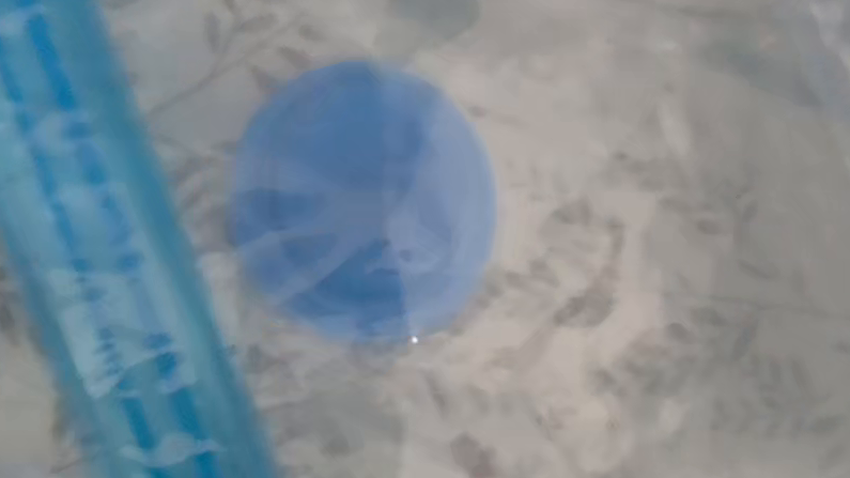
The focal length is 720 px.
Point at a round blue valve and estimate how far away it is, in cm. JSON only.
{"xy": [358, 201], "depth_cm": 15.1}
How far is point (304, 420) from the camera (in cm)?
14.2
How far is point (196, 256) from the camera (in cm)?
14.4
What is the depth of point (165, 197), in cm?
14.4
